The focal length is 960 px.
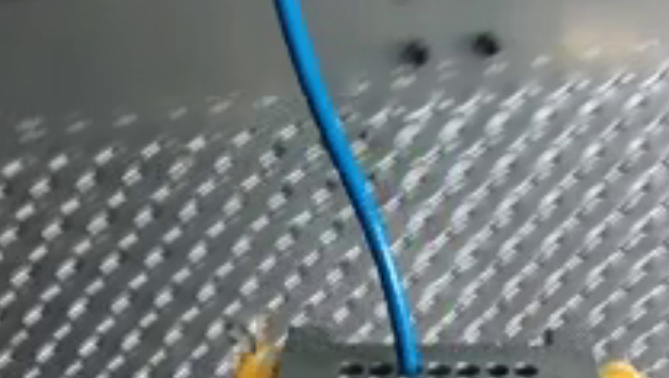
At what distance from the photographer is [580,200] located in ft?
1.402

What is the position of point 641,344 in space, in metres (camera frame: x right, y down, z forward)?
(0.149, 0.075, 0.453)

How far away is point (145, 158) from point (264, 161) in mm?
51

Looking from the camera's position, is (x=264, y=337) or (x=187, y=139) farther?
(x=264, y=337)

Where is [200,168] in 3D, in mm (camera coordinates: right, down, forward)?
(-58, -9, 430)

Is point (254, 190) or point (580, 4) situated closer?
point (580, 4)

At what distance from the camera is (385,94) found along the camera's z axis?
1.361 ft

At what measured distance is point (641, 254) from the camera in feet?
1.429

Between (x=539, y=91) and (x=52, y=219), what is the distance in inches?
8.71

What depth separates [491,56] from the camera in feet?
1.330

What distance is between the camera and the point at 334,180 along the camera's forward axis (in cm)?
43.1

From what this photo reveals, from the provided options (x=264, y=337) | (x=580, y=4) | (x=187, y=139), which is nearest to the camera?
(x=580, y=4)

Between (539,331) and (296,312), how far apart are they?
117 mm

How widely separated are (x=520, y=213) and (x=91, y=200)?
190 mm

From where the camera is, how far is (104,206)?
1.438 ft

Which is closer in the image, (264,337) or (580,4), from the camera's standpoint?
(580,4)

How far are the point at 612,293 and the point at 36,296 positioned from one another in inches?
10.51

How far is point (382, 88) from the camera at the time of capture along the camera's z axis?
41.4 centimetres

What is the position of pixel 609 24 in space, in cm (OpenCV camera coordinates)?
(11.5, -6.9, 40.0)

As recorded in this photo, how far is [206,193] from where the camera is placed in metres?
0.434

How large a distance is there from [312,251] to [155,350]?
0.091m

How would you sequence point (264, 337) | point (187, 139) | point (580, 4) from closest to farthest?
point (580, 4) < point (187, 139) < point (264, 337)

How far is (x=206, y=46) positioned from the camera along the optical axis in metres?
0.411
